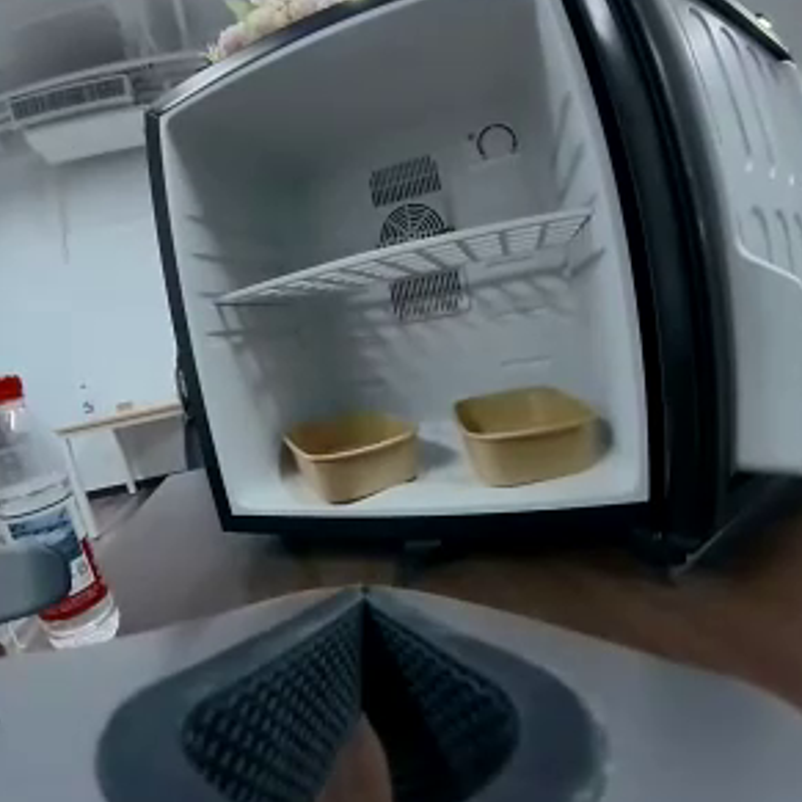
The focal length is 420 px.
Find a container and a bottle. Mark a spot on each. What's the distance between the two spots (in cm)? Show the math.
Container: pixel (525, 436), depth ≈ 31.4 cm
Bottle: pixel (28, 486), depth ≈ 25.2 cm
Offset across the image ≈ 37.4 cm
Depth offset = 31.4 − 25.2 = 6.2 cm
Distance = √(offset across the image² + depth offset²) = √(37.4² + 6.2²) = 37.9 cm
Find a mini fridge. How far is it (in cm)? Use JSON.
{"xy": [536, 166], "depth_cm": 43.7}
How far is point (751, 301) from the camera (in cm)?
20.3
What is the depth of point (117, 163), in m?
3.016
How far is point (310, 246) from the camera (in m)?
0.557
